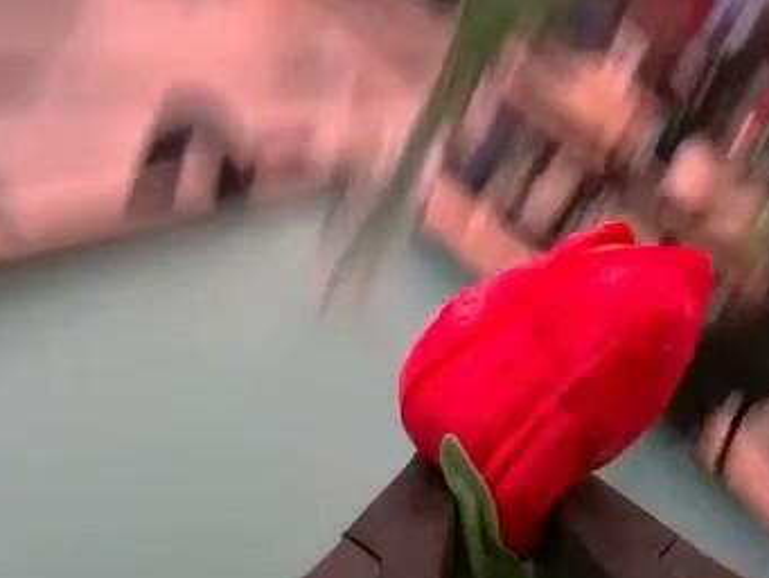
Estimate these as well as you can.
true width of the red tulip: 35 mm
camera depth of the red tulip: 89 mm
